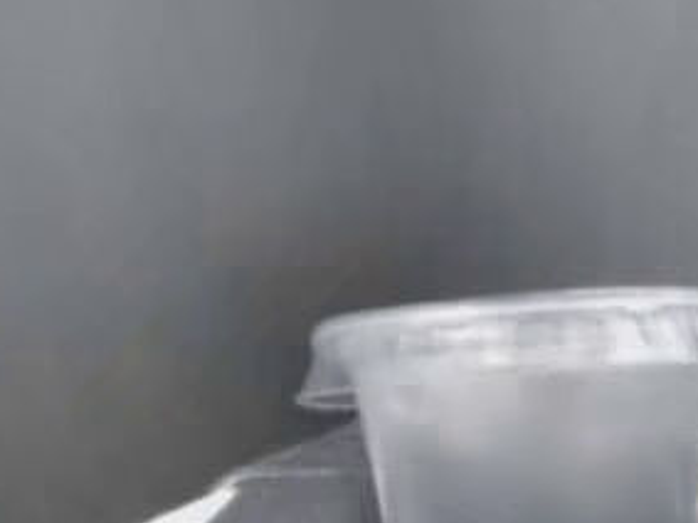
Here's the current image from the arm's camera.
What depth would a depth sensor at the camera report for the spot at pixel x=218, y=356 (inches)? No need to be exact. Just the number. Answer: 9
What depth would a depth sensor at the camera report for the spot at pixel x=114, y=497 (inches)? No need to be exact. Just the number. Answer: 9
What depth would a depth sensor at the camera report for the spot at pixel x=696, y=277 (inches)? No need to be exact. Just the number. Answer: 9
What depth would a depth sensor at the camera report for the spot at pixel x=228, y=280 (inches)? No need to be exact. Just the number. Answer: 9
